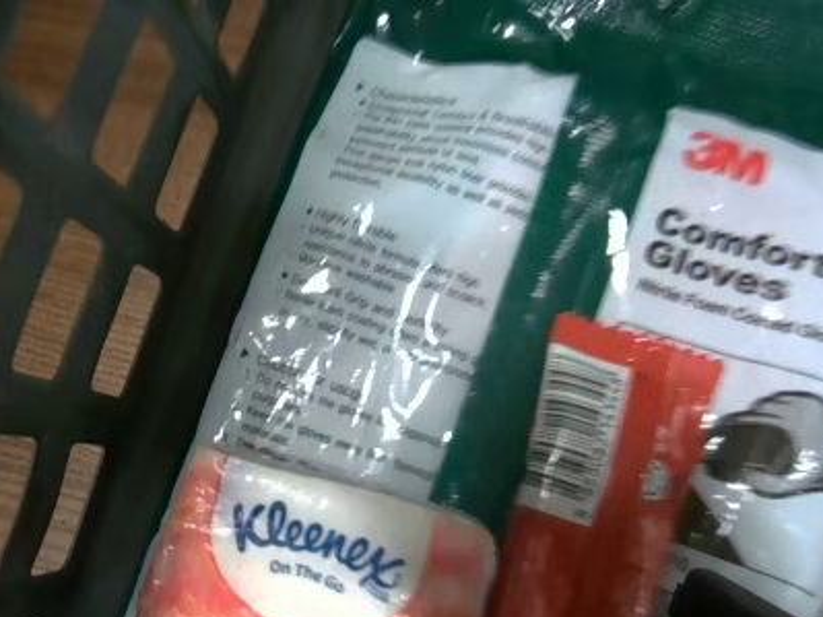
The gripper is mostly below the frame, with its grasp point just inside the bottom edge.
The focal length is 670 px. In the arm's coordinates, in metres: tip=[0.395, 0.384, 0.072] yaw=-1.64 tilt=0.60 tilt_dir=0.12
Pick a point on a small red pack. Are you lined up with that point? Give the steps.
Small red pack: at (628, 388)
Where the gripper would land, going straight down: (335, 590)
Gap right in the picture ≈ 0.053 m
Gap up in the picture ≈ 0.035 m
Picture right, in the arm's axes = (cos(yaw), sin(yaw)) = (cos(-1.64), sin(-1.64)) = (-0.069, -0.998)
Picture up, in the arm's axes = (-sin(yaw), cos(yaw)) = (0.998, -0.069)
Move = gap right × picture right + gap up × picture up = 0.053 × (-0.069, -0.998) + 0.035 × (0.998, -0.069) = (0.031, -0.055) m
New position = tip + move = (0.395, 0.384) + (0.031, -0.055) = (0.426, 0.329) m
Length of the move = √(0.031² + (-0.055)²) = 0.063 m
Lined up (within 0.02 m)? 0.063 ≥ 0.02, so no
